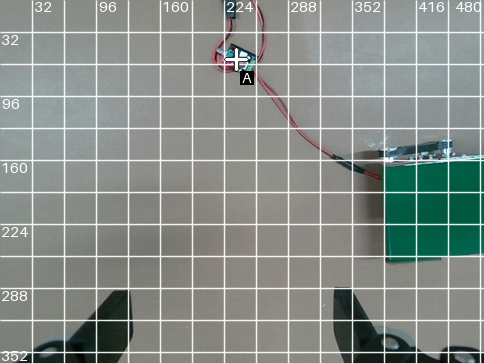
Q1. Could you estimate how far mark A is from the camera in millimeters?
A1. 541 millimeters

